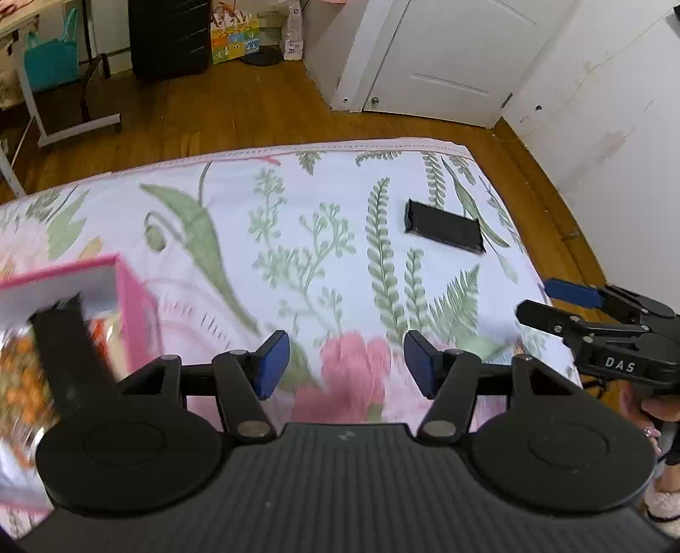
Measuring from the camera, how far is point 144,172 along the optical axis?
15.07 inches

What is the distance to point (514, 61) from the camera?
116.4 centimetres

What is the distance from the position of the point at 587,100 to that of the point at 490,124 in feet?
2.113

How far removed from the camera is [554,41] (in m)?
1.029

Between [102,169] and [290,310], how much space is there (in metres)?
0.973

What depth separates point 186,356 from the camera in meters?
0.284

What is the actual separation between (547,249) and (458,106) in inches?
32.77

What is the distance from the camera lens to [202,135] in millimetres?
1002

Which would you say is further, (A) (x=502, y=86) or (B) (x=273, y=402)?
(A) (x=502, y=86)

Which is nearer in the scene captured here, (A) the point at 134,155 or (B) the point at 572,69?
(A) the point at 134,155

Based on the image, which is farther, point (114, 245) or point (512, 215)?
point (512, 215)

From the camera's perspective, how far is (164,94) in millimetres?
1054

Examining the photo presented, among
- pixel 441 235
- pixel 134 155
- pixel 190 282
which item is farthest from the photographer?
pixel 134 155

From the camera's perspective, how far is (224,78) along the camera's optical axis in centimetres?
119.3

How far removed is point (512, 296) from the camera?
0.427 meters

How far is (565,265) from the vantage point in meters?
1.269

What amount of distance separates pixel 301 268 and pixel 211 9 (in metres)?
1.292

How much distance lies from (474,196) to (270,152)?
0.349 meters

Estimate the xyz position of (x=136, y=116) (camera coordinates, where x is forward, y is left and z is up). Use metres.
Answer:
(0.962, 0.823, 0.582)

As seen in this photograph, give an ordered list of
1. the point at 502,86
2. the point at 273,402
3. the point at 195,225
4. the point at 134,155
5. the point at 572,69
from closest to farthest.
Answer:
the point at 273,402, the point at 195,225, the point at 134,155, the point at 572,69, the point at 502,86

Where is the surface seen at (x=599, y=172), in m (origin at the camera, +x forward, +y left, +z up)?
(1.082, -1.197, 0.424)

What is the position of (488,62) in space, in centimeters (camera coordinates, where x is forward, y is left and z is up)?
(115.6, -67.7, 94.0)

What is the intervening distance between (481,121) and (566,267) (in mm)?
915
